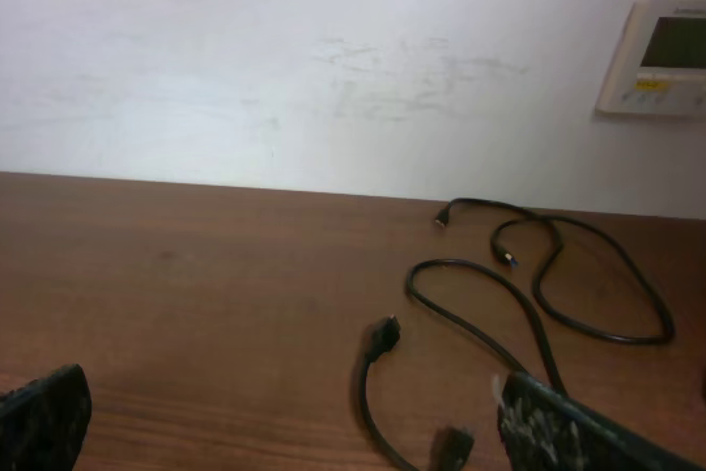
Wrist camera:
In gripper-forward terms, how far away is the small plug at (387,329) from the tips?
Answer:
about 8.7 inches
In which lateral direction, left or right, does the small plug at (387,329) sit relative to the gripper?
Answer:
right
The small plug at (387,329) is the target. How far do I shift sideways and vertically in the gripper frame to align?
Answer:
2.9 inches to the right; 5.9 inches down
